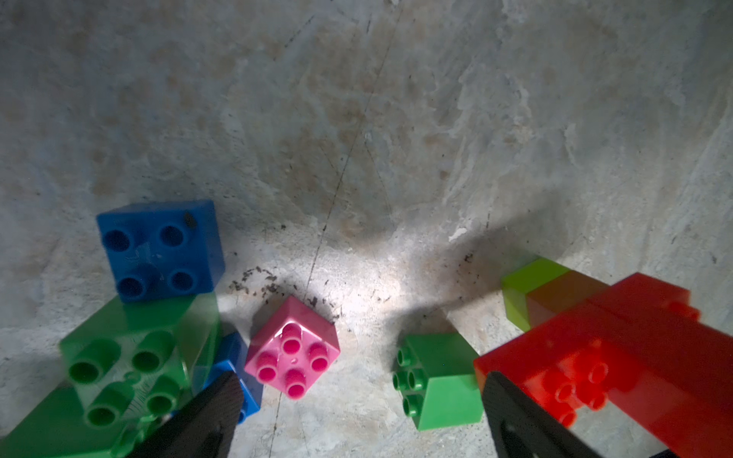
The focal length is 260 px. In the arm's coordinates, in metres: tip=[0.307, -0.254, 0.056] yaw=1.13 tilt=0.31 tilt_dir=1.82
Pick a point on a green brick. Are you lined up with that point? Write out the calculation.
Green brick: pixel (438, 381)
Spot straight below the gripper: (340, 304)
Error right in the image: about 0.045 m
Error up in the image: about -0.029 m
Image right, in the arm's axes = (cos(yaw), sin(yaw)) = (cos(1.13), sin(1.13)) = (0.427, 0.904)
Image up, in the arm's axes = (-sin(yaw), cos(yaw)) = (-0.904, 0.427)
Move = error right * image right + error up * image up = 0.045 * (0.427, 0.904) + (-0.029) * (-0.904, 0.427) = (0.045, 0.028) m
New position = tip + move = (0.307, -0.254) + (0.045, 0.028) = (0.352, -0.226) m
Length of the move = sqrt(0.045^2 + 0.028^2) = 0.053 m
Lined up (within 0.02 m)? 0.053 >= 0.02, so no
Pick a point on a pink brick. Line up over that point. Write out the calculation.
Pink brick: pixel (292, 351)
Spot straight below the gripper: (340, 304)
Error right in the image: about -0.026 m
Error up in the image: about -0.007 m
Image right, in the arm's axes = (cos(yaw), sin(yaw)) = (cos(1.13), sin(1.13)) = (0.427, 0.904)
Image up, in the arm's axes = (-sin(yaw), cos(yaw)) = (-0.904, 0.427)
Move = error right * image right + error up * image up = -0.026 * (0.427, 0.904) + (-0.007) * (-0.904, 0.427) = (-0.005, -0.026) m
New position = tip + move = (0.307, -0.254) + (-0.005, -0.026) = (0.302, -0.280) m
Length of the move = sqrt((-0.005)^2 + (-0.026)^2) = 0.026 m
Already lined up (within 0.02 m)? 0.026 >= 0.02, so no
